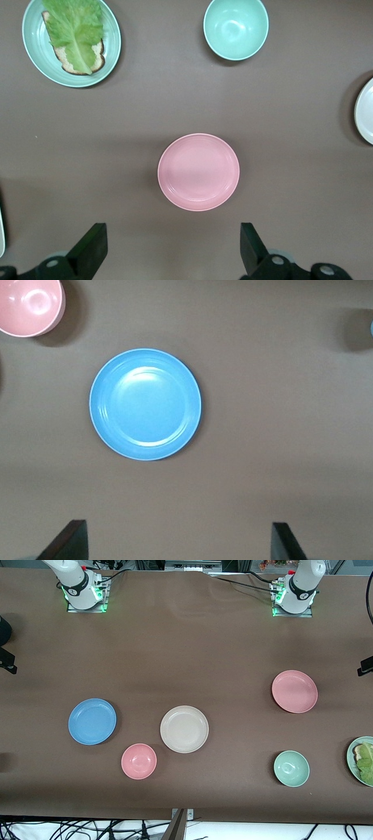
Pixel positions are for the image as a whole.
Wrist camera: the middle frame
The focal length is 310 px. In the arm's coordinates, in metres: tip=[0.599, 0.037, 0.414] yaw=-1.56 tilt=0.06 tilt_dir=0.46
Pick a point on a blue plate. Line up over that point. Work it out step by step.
Blue plate: pixel (144, 404)
Spot straight below the gripper: (201, 434)
Gap right in the picture: about -0.102 m
Gap up in the picture: about 0.057 m
Picture right, in the arm's axes = (cos(yaw), sin(yaw)) = (cos(-1.56), sin(-1.56)) = (0.011, -1.000)
Picture up, in the arm's axes = (-sin(yaw), cos(yaw)) = (1.000, 0.011)
Move = gap right * picture right + gap up * picture up = -0.102 * (0.011, -1.000) + 0.057 * (1.000, 0.011) = (0.056, 0.103) m
New position = tip + move = (0.599, 0.037) + (0.056, 0.103) = (0.655, 0.140) m
Distance to move = sqrt(0.056^2 + 0.103^2) = 0.117 m
Already lined up (within 0.02 m)? 0.117 >= 0.02, so no
